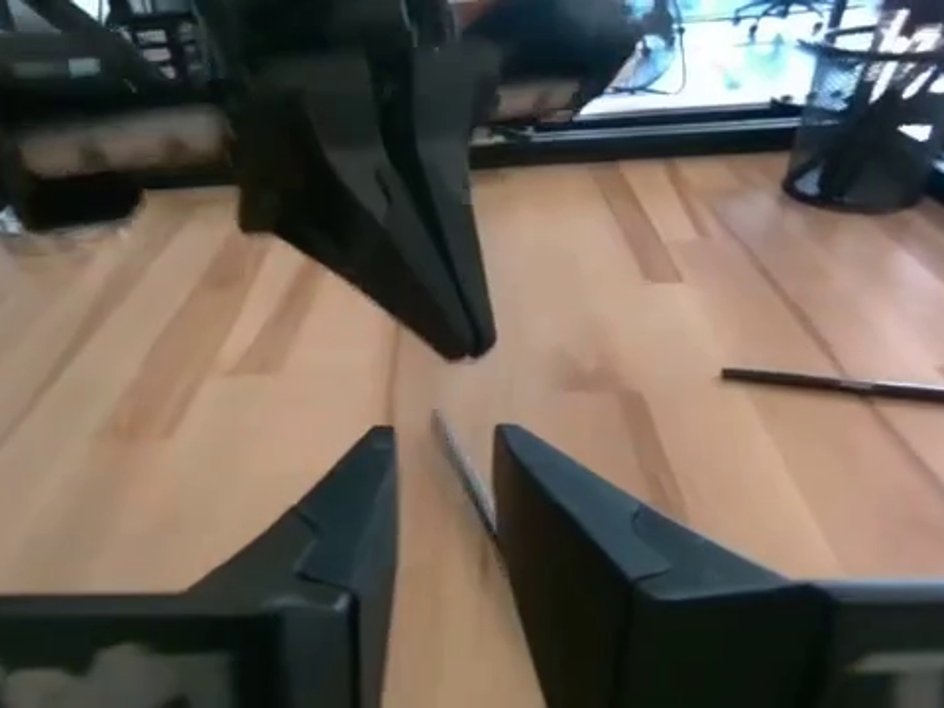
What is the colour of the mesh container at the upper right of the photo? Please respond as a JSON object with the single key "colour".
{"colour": "black"}
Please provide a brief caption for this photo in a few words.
Robotic grippers at work over a tabletop
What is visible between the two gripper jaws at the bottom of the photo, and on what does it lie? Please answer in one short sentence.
A thin, stick-like object lies on the wooden surface between the two jaws.
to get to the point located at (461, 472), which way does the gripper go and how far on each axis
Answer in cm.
right by 1.6 centimeters, down by 8.6 centimeters and forward by 13.4 centimeters
